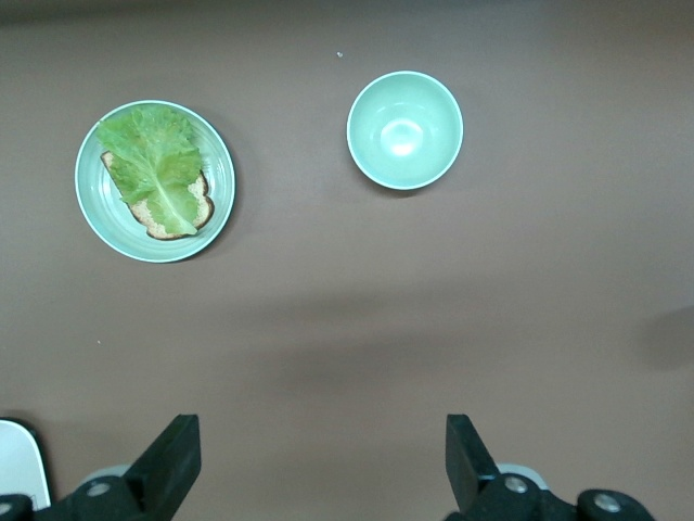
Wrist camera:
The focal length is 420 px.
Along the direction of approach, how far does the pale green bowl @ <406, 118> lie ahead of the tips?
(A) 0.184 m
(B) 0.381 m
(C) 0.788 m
B
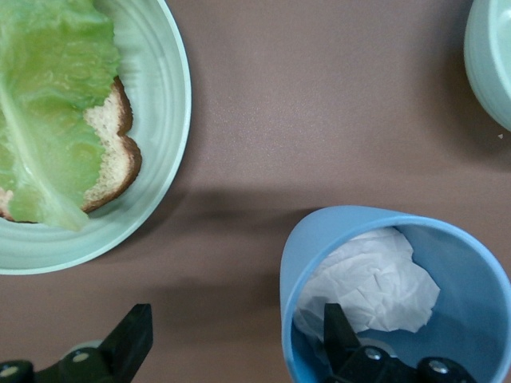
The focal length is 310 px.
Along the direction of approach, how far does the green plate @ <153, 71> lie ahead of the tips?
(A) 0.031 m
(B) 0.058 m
A
